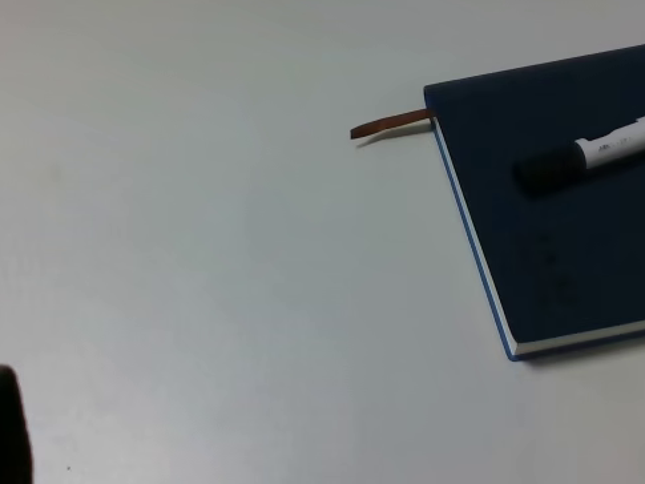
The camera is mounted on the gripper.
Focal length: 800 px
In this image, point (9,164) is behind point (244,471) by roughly 90 millimeters.
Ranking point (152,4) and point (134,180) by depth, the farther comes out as point (152,4).
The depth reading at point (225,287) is 392 millimeters.
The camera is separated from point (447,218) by 403 millimeters.
